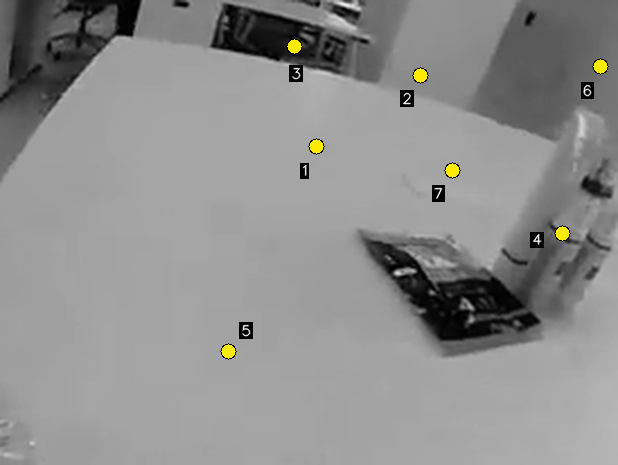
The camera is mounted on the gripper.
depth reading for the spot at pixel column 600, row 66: 258.2 centimeters
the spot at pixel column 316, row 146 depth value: 61.3 centimeters
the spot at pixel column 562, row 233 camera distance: 36.2 centimeters
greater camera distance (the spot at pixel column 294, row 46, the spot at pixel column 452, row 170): the spot at pixel column 294, row 46
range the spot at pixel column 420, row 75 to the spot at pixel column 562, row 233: 261.7 centimeters
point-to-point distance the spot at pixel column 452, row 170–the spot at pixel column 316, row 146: 22.0 centimeters
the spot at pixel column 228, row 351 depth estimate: 27.4 centimeters
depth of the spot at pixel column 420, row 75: 275.4 centimeters
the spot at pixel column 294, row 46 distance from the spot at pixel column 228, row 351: 333.8 centimeters
